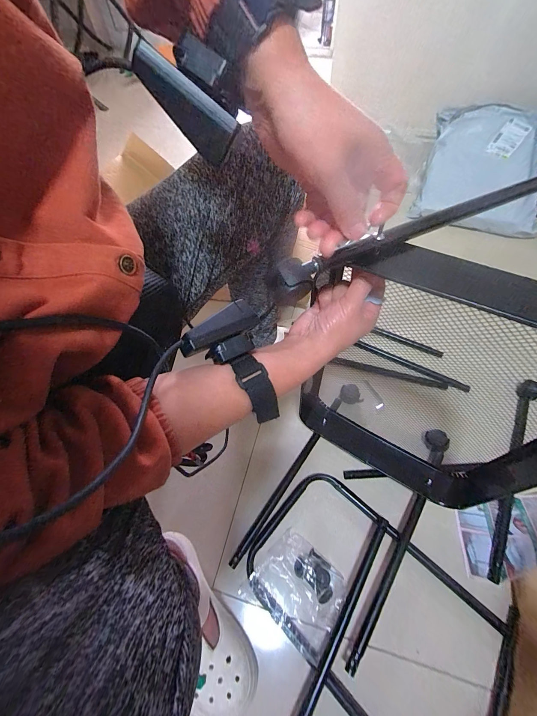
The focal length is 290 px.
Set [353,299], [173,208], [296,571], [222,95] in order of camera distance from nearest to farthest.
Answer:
[222,95], [353,299], [173,208], [296,571]

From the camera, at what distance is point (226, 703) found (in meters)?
0.362

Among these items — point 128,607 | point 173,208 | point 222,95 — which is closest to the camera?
point 128,607

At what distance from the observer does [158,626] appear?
150 mm

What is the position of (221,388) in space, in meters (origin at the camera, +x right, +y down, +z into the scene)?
(-0.039, 0.025, 0.236)

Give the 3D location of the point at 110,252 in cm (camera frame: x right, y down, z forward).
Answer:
(-10.4, -7.0, 18.9)

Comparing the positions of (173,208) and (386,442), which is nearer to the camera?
(173,208)

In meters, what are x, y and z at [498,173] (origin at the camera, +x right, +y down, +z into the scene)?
(0.761, -0.610, 0.951)

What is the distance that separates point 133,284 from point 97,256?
1.06 inches

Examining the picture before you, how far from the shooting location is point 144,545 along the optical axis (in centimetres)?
19.0

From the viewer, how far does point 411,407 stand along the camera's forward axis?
0.622 m

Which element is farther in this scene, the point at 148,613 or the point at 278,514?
the point at 278,514

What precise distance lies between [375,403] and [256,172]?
0.488 m

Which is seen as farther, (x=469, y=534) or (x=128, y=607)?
(x=469, y=534)

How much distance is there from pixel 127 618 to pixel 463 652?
524mm

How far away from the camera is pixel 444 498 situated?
1.580 ft

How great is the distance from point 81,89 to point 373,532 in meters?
0.634

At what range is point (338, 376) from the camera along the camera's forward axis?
65.2 cm

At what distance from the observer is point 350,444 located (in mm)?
555

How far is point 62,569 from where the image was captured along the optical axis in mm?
144

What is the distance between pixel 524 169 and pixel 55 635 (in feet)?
4.602

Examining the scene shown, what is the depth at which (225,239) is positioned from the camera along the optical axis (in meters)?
0.366

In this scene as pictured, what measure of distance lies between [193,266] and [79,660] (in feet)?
1.178
